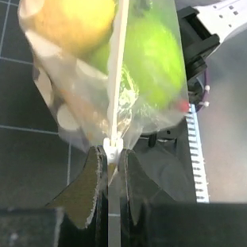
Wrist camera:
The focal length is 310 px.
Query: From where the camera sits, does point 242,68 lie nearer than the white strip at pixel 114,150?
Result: No.
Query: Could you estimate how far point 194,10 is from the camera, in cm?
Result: 40.1 centimetres.
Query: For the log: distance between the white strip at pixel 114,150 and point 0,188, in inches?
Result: 10.9 inches.
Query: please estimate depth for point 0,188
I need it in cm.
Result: 37.0 centimetres.
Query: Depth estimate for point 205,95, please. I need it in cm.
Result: 54.3 centimetres.
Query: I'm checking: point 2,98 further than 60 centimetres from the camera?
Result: No.
